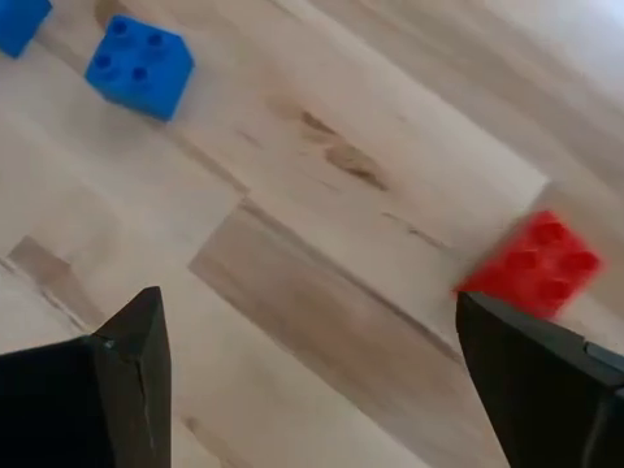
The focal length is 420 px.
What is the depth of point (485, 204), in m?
0.190
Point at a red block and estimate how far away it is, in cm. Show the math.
Pixel: (542, 267)
Edges: (502, 247), (560, 308)
Size in pixels = sqrt((560 - 502)^2 + (308 - 247)^2) = 84 px
Physical size ≈ 3.2 cm
Distance = focal length * physical size / size in pixels = 420 * 3.2 / 84 = 16.0 cm
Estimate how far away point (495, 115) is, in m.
0.197
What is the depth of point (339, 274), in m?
0.184
